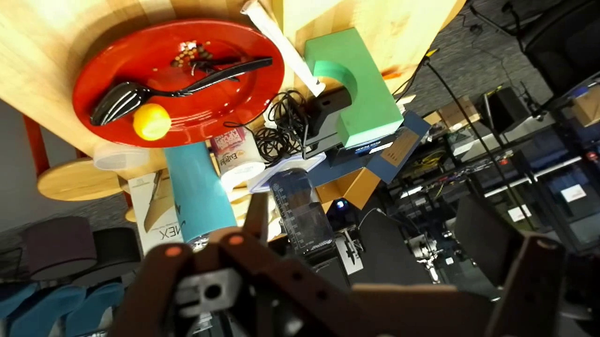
Where in the image do you see the green arch block, and how far from the camera (in centimeters)?
=> (x=370, y=94), 44.5 centimetres
At which pixel can you see a black spoon, and how far away, in centimeters?
=> (x=211, y=79), 41.6 centimetres
Locate a yellow ball and estimate the distance from the camera (centimeters).
=> (x=152, y=121), 42.7 centimetres
What depth would a depth sensor at the camera report for the turquoise tumbler? (Unit: centimeters) Leave out the unit.
=> 56.2
How much distance separates the camera from point (x=168, y=189)? (Unit: centimeters) Leave out the unit.
=> 63.8
Is point (x=115, y=87) nearer the camera than point (x=257, y=252) is?
=> No
